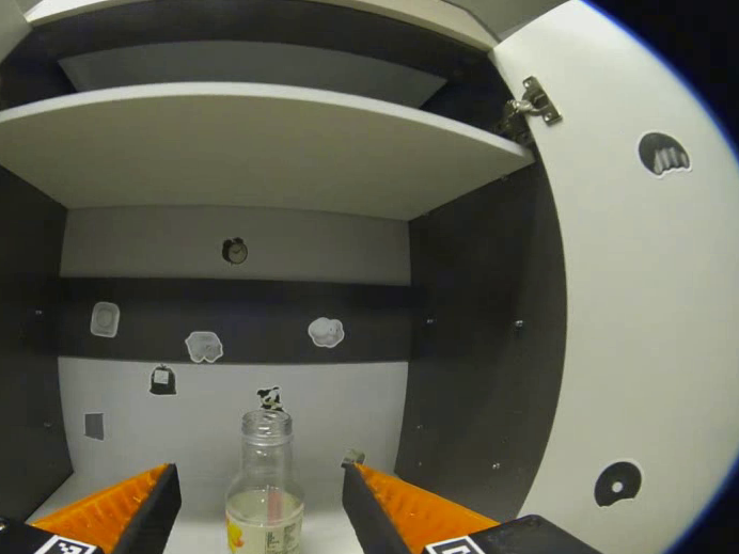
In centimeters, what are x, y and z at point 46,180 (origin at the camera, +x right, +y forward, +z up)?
(-32.0, 22.6, 13.6)

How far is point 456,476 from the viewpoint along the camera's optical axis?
1.053 ft

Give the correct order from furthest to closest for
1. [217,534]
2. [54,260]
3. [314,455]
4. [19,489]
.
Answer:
[314,455], [54,260], [217,534], [19,489]

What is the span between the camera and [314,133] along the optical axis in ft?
0.832

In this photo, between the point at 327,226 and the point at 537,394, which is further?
the point at 327,226

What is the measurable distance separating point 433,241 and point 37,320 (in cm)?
49.5

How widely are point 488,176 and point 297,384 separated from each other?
0.356 metres

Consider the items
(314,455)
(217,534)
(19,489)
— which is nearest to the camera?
(19,489)

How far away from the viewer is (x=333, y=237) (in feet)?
1.486

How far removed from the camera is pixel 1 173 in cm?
15.9

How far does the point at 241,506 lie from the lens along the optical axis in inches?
6.87

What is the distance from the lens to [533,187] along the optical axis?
0.278m

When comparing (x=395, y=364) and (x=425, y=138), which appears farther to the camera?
(x=395, y=364)

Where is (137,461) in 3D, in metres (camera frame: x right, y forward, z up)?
(-0.287, 0.305, -0.274)

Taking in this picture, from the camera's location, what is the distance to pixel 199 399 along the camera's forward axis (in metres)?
0.354

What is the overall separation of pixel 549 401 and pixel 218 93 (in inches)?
13.93

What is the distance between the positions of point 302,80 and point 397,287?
0.339 m

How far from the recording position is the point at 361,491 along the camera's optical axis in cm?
11.4

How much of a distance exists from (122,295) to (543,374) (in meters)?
0.460

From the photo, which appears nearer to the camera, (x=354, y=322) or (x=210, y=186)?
(x=210, y=186)

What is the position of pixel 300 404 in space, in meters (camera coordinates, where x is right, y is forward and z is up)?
(-0.082, 0.403, -0.184)

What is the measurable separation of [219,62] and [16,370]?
0.455m

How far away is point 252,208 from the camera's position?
0.416 m
